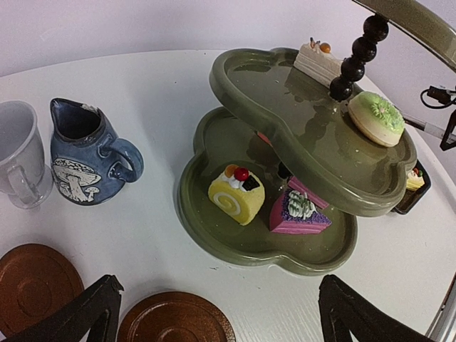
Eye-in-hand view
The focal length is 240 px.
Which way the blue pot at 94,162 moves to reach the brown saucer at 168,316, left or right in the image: right.
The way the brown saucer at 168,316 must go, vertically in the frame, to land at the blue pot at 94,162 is up.
